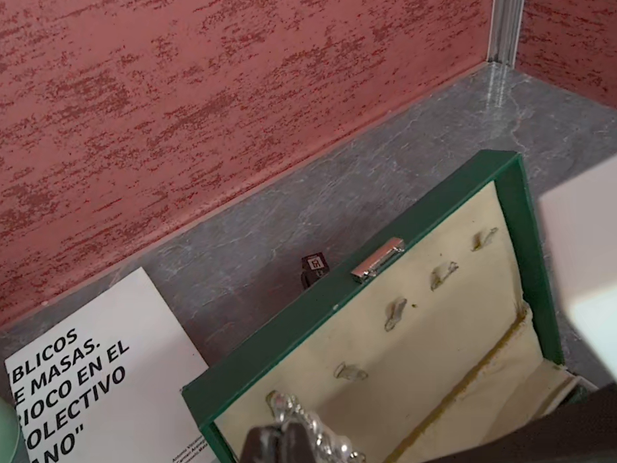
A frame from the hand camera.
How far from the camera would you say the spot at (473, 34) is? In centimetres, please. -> 75.4
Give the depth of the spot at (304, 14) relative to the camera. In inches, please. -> 21.8
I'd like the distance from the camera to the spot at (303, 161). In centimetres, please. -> 67.6
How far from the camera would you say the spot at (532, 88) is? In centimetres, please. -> 69.1
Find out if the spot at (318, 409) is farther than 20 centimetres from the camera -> yes
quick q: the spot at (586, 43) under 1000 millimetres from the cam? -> yes
